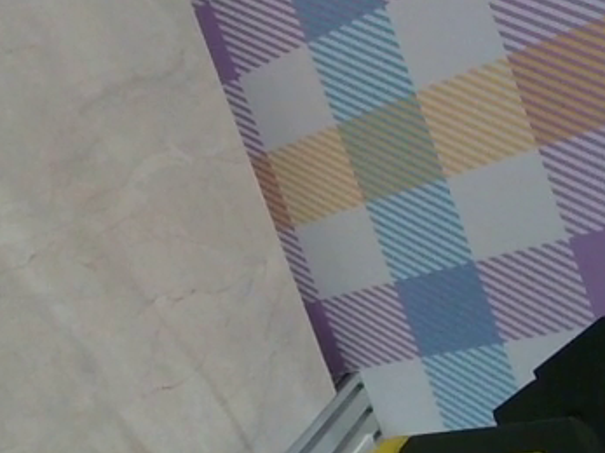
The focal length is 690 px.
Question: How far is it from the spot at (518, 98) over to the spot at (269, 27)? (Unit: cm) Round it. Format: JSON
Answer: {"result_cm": 26}

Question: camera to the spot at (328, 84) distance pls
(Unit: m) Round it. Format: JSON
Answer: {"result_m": 0.72}

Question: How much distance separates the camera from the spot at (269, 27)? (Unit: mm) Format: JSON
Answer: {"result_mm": 729}

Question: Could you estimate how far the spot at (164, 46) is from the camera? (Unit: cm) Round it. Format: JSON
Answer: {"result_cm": 63}

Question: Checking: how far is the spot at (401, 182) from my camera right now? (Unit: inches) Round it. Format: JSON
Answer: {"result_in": 28}

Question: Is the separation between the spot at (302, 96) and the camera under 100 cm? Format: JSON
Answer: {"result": true}

